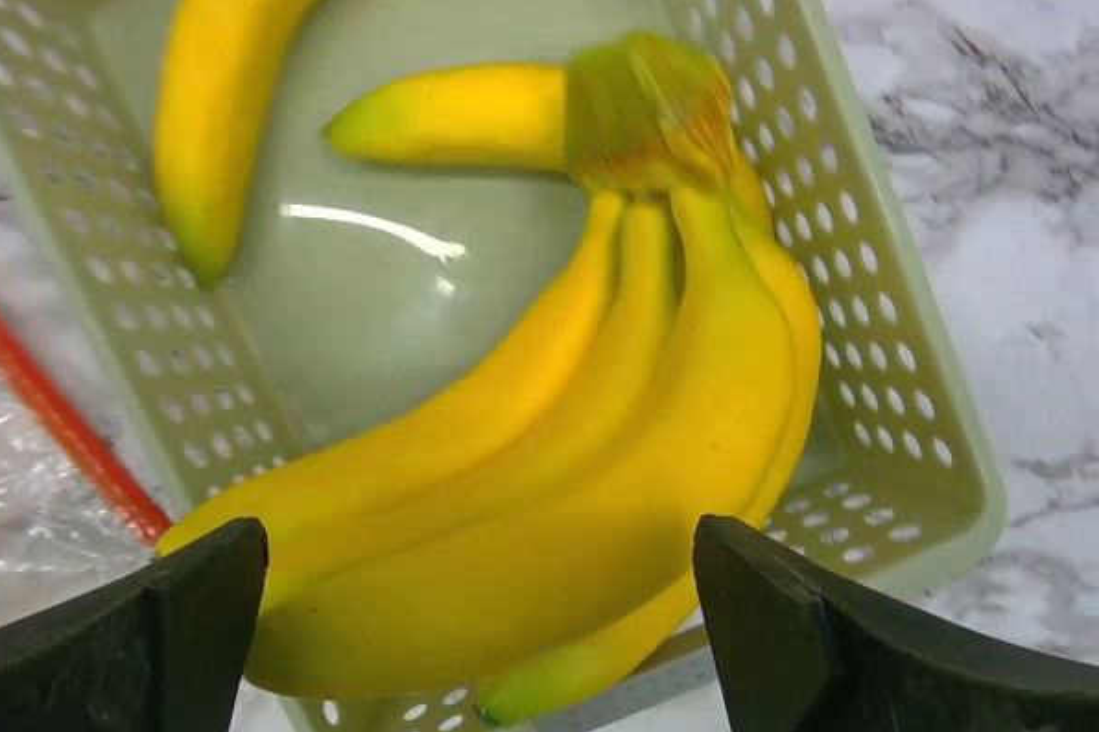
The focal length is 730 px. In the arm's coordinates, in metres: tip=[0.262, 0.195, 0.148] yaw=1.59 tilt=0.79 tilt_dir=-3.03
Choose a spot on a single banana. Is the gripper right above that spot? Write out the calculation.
Single banana: at (214, 107)
Where the gripper would land: (483, 522)
Offset right in the image ≈ -0.095 m
Offset up in the image ≈ 0.117 m
Image right, in the arm's axes = (cos(yaw), sin(yaw)) = (cos(1.59), sin(1.59)) = (-0.019, 1.000)
Image up, in the arm's axes = (-sin(yaw), cos(yaw)) = (-1.000, -0.019)
Move = offset right × image right + offset up × image up = -0.095 × (-0.019, 1.000) + 0.117 × (-1.000, -0.019) = (-0.115, -0.097) m
Goal = tip + move = (0.262, 0.195) + (-0.115, -0.097) = (0.147, 0.098) m
Distance to move = √((-0.115)² + (-0.097)²) = 0.150 m
Lined up (within 0.02 m)? 0.150 ≥ 0.02, so no
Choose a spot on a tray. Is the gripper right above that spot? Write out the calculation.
Tray: at (917, 495)
Where the gripper would land: (483, 522)
Offset right in the image ≈ 0.129 m
Offset up in the image ≈ -0.005 m (measured parallel to the ground, though from here the point appears above the landing spot)
Image right, in the arm's axes = (cos(yaw), sin(yaw)) = (cos(1.59), sin(1.59)) = (-0.019, 1.000)
Image up, in the arm's axes = (-sin(yaw), cos(yaw)) = (-1.000, -0.019)
Move = offset right × image right + offset up × image up = 0.129 × (-0.019, 1.000) + (-0.005) × (-1.000, -0.019) = (0.003, 0.129) m
Goal = tip + move = (0.262, 0.195) + (0.003, 0.129) = (0.265, 0.324) m
Distance to move = √(0.003² + 0.129²) = 0.129 m
Lined up (within 0.02 m)? 0.129 ≥ 0.02, so no
